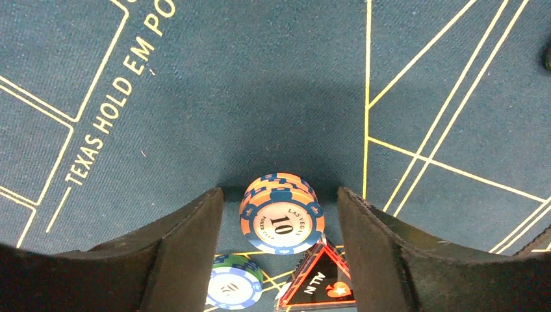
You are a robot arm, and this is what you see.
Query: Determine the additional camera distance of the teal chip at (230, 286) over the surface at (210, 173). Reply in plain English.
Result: 1.0 in.
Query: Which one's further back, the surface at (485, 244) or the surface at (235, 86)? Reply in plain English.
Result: The surface at (485, 244) lies farther out.
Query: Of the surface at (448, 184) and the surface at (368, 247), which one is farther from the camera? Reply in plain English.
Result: The surface at (448, 184) is the farther one.
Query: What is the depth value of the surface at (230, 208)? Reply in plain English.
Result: Its depth is about 6.1 in.
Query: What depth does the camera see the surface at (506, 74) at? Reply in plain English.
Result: 4.7 in from the camera.
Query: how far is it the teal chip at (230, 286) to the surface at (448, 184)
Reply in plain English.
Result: Around 5.4 in, point to point.
